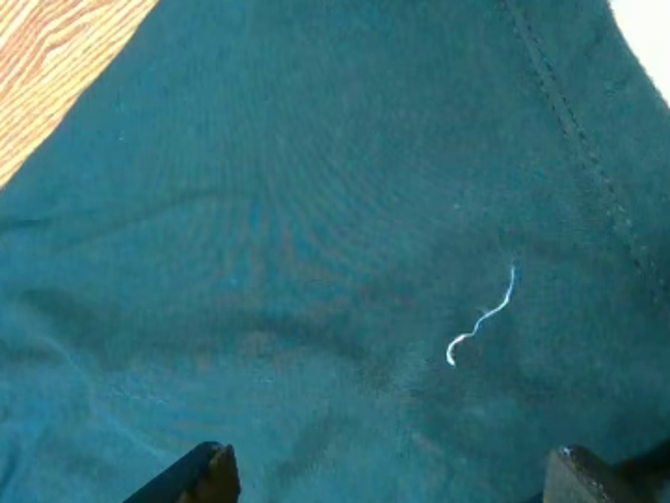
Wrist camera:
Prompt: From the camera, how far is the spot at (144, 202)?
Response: 22.4 centimetres

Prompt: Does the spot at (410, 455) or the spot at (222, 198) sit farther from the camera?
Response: the spot at (222, 198)

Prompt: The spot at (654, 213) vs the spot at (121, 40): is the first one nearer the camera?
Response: yes

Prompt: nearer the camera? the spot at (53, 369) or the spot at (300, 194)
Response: the spot at (300, 194)

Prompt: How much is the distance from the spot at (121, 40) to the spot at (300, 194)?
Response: 9.5 centimetres

